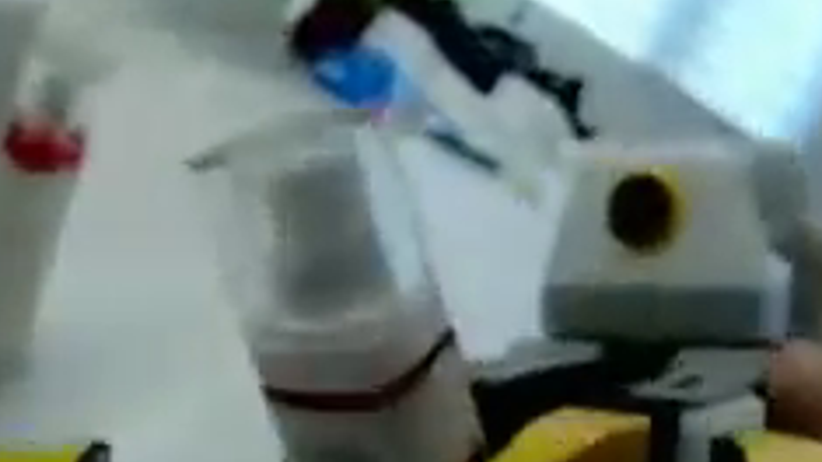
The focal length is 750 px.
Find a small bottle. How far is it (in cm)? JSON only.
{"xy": [365, 379], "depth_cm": 10.8}
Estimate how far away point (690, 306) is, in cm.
20.7
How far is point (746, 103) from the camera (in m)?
2.085
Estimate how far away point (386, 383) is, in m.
0.109
